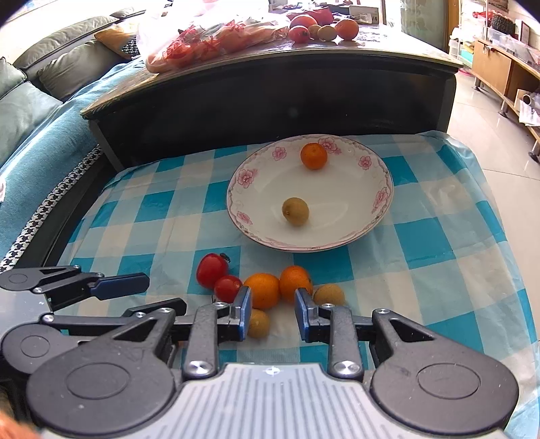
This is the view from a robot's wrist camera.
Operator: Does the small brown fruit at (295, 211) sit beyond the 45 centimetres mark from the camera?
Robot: No
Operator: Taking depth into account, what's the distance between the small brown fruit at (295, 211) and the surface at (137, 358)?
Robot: 21.1 centimetres
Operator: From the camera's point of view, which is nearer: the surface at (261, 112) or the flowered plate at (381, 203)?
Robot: The flowered plate at (381, 203)
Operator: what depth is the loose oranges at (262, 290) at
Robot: 20.5 centimetres
